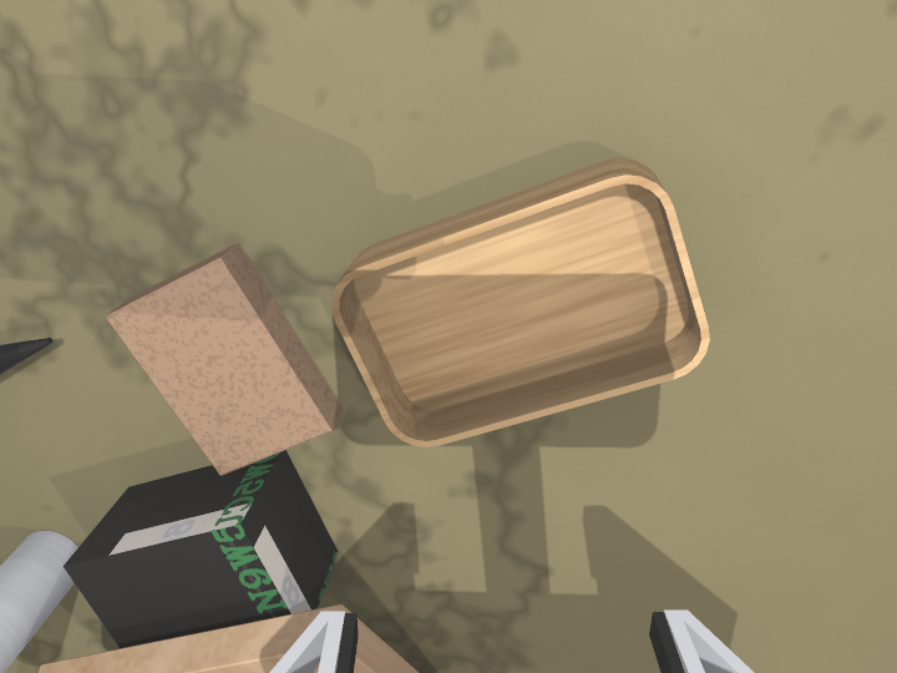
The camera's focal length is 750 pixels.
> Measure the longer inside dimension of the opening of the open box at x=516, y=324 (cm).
9.3 cm.
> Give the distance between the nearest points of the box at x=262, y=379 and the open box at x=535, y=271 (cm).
2.0 cm.
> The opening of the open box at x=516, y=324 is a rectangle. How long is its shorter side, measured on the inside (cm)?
5.6 cm.
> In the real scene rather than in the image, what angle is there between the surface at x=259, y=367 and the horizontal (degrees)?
0°.
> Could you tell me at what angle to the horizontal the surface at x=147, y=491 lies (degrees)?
90°.
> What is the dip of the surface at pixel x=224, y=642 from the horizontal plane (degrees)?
68°.
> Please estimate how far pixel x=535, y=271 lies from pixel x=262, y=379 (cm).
9.0 cm.
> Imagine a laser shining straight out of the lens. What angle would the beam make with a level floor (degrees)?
64°.
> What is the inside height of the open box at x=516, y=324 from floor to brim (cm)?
1.9 cm.
